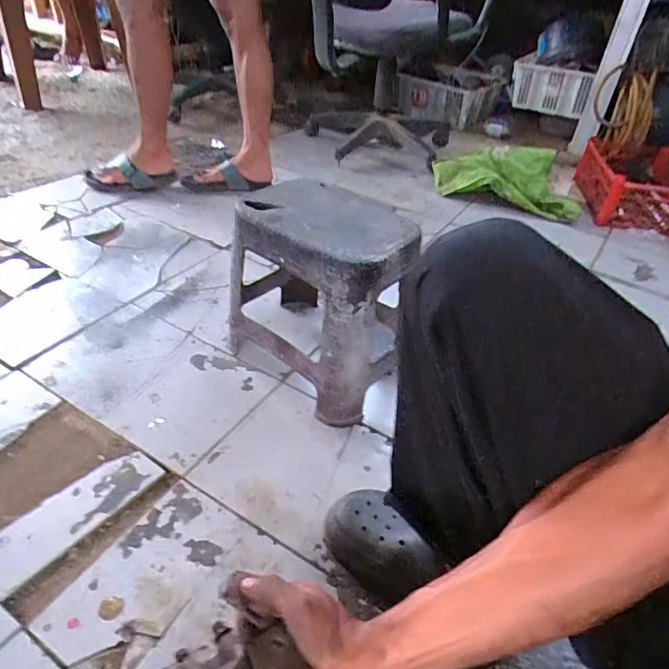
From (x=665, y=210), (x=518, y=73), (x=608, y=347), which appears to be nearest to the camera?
(x=608, y=347)

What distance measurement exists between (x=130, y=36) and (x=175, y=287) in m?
1.05

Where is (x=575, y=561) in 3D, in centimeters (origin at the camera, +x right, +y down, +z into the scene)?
(16.0, 15.1, 34.3)

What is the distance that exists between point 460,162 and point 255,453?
3.911 ft

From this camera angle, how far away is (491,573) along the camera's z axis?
0.36 m

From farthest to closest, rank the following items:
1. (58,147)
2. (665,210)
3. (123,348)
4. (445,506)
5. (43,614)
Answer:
(58,147)
(665,210)
(123,348)
(43,614)
(445,506)

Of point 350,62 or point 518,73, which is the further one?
point 518,73

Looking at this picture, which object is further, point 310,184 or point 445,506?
point 310,184

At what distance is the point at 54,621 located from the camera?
1.977 feet

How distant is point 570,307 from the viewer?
416 millimetres

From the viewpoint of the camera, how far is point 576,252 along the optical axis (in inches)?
58.39

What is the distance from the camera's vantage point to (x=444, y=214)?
1.52 m

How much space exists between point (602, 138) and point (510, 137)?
0.40 meters

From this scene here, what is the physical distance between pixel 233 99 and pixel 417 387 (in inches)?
76.11

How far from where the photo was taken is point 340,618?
0.39 metres

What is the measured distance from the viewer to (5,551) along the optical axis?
0.67m

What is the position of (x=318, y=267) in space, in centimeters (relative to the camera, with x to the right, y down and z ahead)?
(-2.3, -9.7, 75.0)

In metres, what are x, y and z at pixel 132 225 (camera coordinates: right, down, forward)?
(-0.516, -0.279, 1.317)

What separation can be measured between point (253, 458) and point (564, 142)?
175.9cm

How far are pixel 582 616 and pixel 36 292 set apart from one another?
111.7 centimetres

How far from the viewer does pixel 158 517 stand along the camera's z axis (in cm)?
71.5

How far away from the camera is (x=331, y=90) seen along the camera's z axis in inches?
60.61
